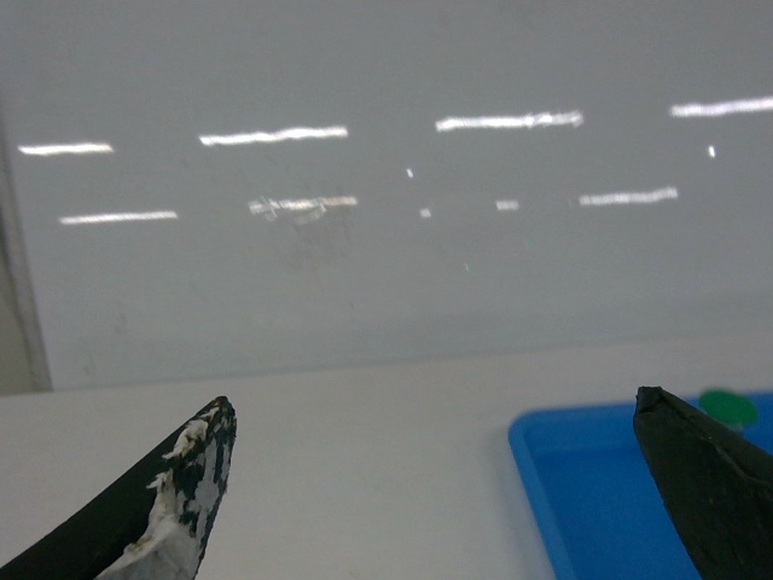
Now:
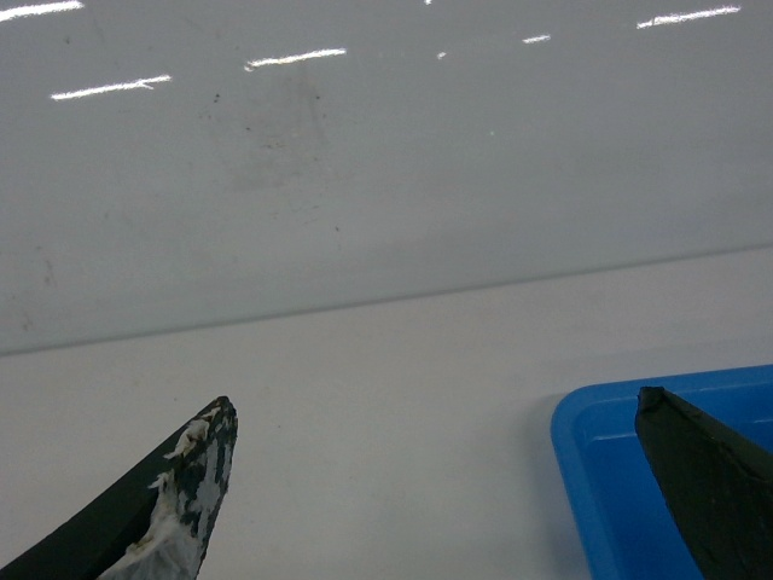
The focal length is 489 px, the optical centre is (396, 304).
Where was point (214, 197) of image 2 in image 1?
[264, 275]
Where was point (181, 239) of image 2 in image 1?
[232, 305]
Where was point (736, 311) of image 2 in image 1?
[643, 377]
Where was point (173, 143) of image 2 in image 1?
[243, 233]
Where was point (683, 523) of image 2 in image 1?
on the gripper
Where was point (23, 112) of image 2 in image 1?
[143, 205]
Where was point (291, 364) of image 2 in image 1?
[310, 403]
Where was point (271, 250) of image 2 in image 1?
[299, 318]
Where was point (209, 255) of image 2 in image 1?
[251, 319]
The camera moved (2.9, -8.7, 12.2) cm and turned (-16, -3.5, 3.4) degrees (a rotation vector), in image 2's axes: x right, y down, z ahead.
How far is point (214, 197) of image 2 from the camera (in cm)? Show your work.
In image 1: (264, 275)
Lens distortion: small
Corrected for the turn = (264, 275) rotated by (16, 3.5, -3.4) degrees = (284, 141)
Parallax in x = 284 - 214 = 70 px
Pixels from centre = 284 - 396 = -112 px
Depth = (focal length · move right - pixels from centre · move ahead) / parallax = (489 · 2.9 - (-112) · 12.2) / 70 = (1418.1 - (-1366.4)) / 70 = 2784.5 / 70 = 39.8 cm
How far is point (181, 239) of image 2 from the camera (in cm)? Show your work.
In image 1: (232, 305)
Lens distortion: small
Corrected for the turn = (232, 305) rotated by (16, 3.5, -3.4) degrees = (256, 175)
Parallax in x = 256 - 181 = 75 px
Pixels from centre = 256 - 396 = -140 px
Depth = (focal length · move right - pixels from centre · move ahead) / parallax = (489 · 2.9 - (-140) · 12.2) / 75 = (1418.1 - (-1708)) / 75 = 3126.1 / 75 = 41.7 cm
